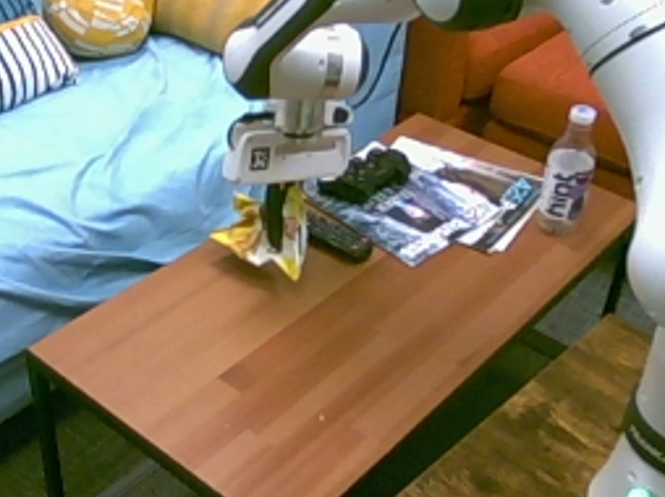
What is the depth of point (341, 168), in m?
1.471
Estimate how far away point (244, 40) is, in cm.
123.8
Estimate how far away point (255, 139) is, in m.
1.365
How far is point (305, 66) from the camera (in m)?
1.249
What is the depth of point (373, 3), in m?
1.092
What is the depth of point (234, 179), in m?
1.368
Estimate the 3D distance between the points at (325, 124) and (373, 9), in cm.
31.8
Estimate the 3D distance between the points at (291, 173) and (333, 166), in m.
0.075
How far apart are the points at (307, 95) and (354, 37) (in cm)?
9.2
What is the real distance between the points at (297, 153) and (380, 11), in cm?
34.6
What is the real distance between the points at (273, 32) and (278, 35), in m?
0.014
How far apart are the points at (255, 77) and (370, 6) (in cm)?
18.8
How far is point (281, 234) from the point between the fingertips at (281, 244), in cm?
2.4
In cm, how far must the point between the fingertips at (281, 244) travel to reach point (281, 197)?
7.6
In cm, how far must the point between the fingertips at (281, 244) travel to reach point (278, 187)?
9.3
